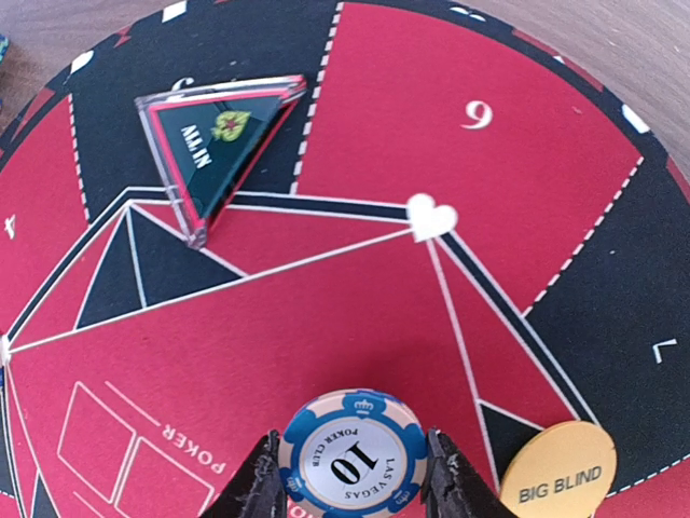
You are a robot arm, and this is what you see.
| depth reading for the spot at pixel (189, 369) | 11.5 cm. |
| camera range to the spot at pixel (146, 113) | 12.2 cm. |
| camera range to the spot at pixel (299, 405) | 11.2 cm. |
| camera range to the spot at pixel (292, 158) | 12.2 cm. |
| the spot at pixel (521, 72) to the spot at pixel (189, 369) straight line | 16.6 cm. |
